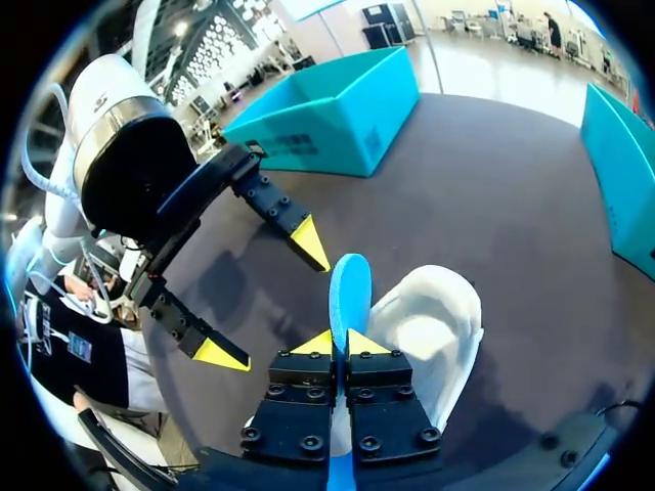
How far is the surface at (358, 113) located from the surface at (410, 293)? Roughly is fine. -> Approx. 0.25 metres.
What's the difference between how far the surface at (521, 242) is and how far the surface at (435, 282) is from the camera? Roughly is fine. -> Approx. 0.08 metres.
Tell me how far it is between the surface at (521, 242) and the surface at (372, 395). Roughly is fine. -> Approx. 0.24 metres.
